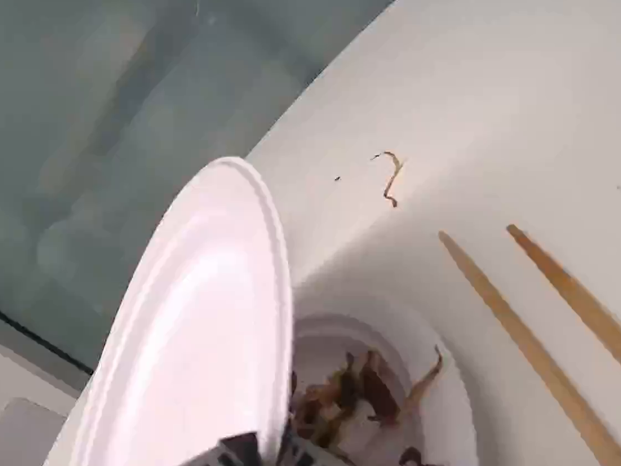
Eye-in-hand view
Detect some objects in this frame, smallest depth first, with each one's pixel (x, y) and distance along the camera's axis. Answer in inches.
brown food scrap: [375, 391], 7.3 in
brown food scrap: [349, 396], 7.7 in

